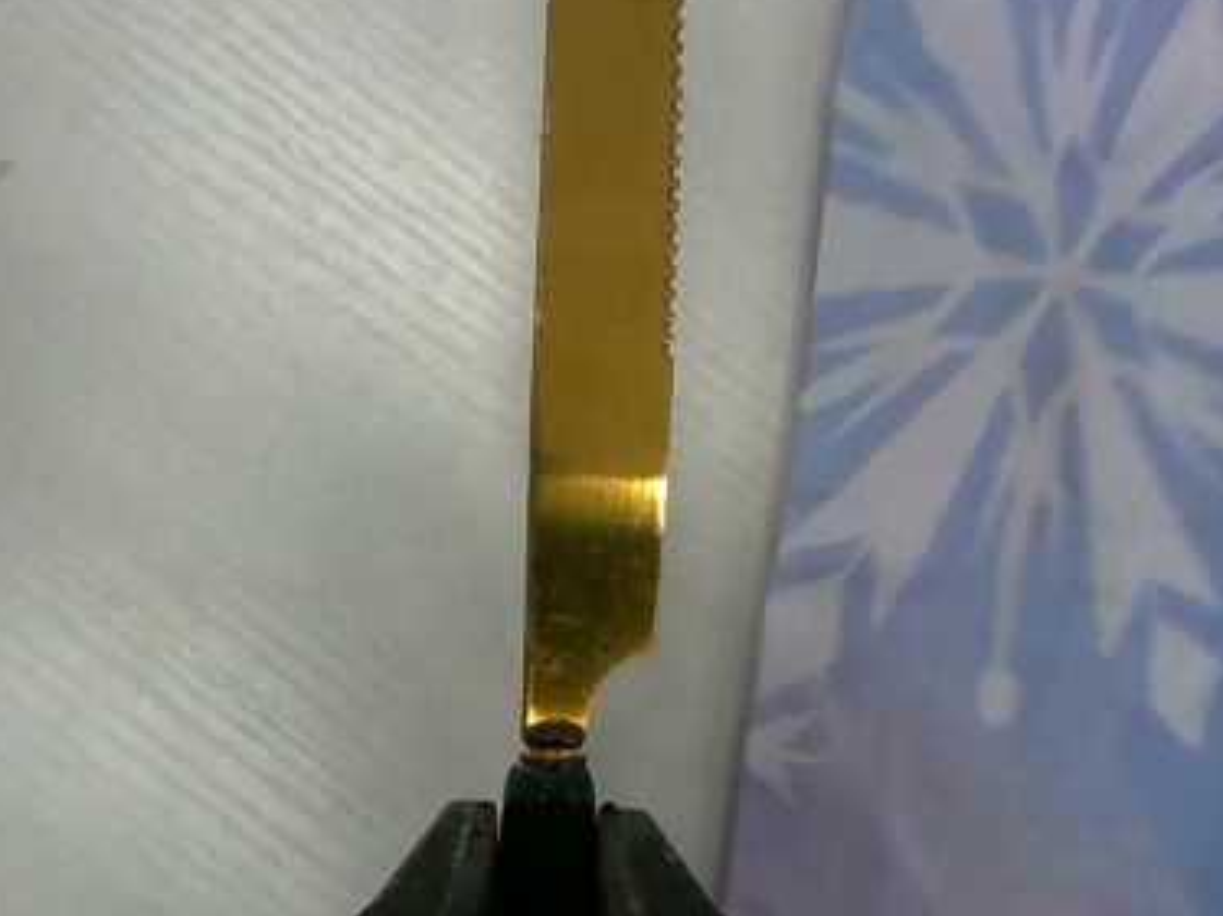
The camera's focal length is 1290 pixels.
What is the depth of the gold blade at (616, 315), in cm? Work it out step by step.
Real size: about 1.3 cm
Edge pixels: (539, 313), (670, 317)
Apparent size = sqrt((670 - 539)^2 + (317 - 313)^2) = 131 px
Distance from the camera = focal length * real size / apparent size = 1290 * 1.3 / 131 = 12.8 cm
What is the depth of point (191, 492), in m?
0.17
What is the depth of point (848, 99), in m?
0.17
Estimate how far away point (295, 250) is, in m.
0.17
